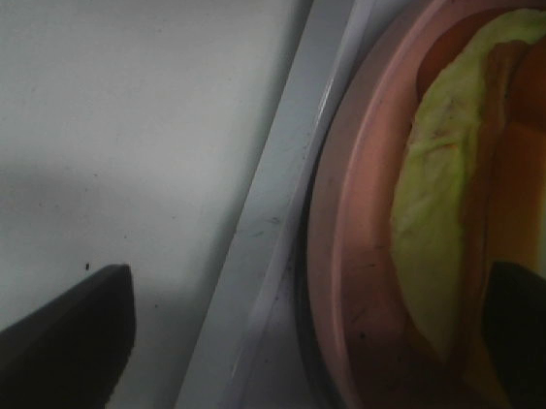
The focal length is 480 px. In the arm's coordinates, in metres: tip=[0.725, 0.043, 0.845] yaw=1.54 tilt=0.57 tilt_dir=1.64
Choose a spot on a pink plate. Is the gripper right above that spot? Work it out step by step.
Pink plate: at (386, 383)
Where the gripper would land: (180, 189)
Gap right in the image ≈ 0.056 m
Gap up in the image ≈ -0.072 m
Image right, in the arm's axes = (cos(yaw), sin(yaw)) = (cos(1.54), sin(1.54)) = (0.031, 1.000)
Image up, in the arm's axes = (-sin(yaw), cos(yaw)) = (-1.000, 0.031)
Move = gap right * image right + gap up * image up = 0.056 * (0.031, 1.000) + (-0.072) * (-1.000, 0.031) = (0.074, 0.054) m
Target = tip + move = (0.725, 0.043) + (0.074, 0.054) = (0.799, 0.097) m
Length of the move = sqrt(0.074^2 + 0.054^2) = 0.092 m
Lined up (within 0.02 m)? 0.092 >= 0.02, so no
